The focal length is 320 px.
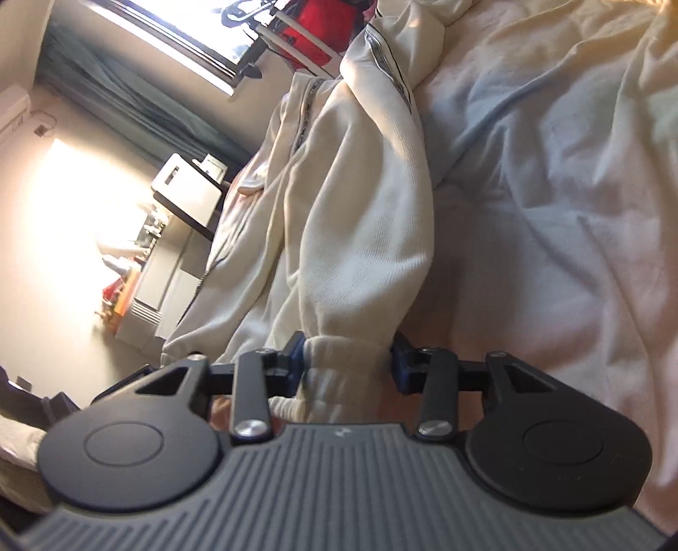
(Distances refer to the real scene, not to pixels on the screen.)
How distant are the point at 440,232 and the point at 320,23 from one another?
1.30 metres

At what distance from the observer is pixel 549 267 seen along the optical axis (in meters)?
0.13

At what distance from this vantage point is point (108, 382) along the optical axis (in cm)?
115.9

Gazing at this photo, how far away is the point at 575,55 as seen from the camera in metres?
0.16

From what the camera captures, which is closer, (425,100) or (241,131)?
(425,100)

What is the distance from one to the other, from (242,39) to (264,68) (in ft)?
1.01

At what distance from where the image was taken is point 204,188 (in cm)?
154.6

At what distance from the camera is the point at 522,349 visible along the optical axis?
0.413 feet

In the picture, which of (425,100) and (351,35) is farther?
(351,35)

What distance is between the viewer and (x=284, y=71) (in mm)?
1521

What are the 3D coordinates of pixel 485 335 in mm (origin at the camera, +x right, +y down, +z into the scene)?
(71, 36, 145)

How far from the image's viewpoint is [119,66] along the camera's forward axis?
1335 mm

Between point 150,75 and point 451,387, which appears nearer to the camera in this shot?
point 451,387

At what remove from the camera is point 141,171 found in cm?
181.3

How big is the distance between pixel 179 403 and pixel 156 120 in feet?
7.33

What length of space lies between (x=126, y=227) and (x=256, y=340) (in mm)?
1830

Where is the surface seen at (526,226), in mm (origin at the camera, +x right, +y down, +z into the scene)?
(100, -22, 153)

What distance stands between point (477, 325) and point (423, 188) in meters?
0.07

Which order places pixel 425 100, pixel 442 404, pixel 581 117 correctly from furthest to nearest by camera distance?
pixel 425 100
pixel 581 117
pixel 442 404

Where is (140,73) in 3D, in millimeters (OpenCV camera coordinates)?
(-1345, -1262, 1448)

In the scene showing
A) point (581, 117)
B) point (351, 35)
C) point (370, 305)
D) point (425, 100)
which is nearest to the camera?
point (370, 305)

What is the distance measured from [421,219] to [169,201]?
1505 mm

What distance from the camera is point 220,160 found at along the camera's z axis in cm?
191.7
